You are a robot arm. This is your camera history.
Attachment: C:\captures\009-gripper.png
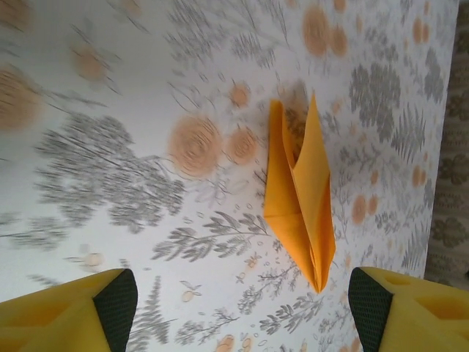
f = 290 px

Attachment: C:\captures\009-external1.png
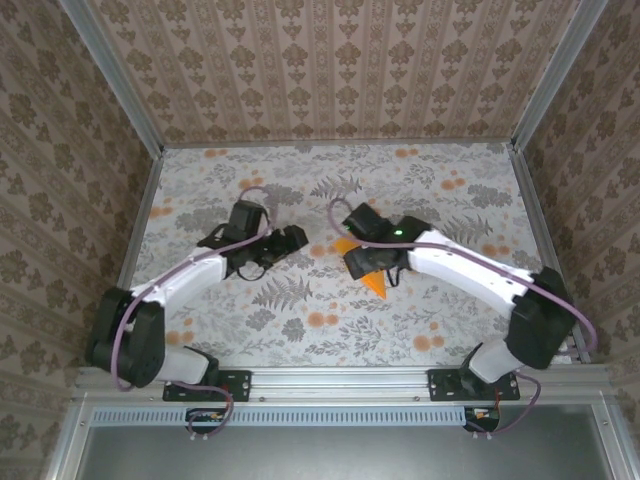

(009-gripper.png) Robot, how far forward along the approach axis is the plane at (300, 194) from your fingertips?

about 147 mm

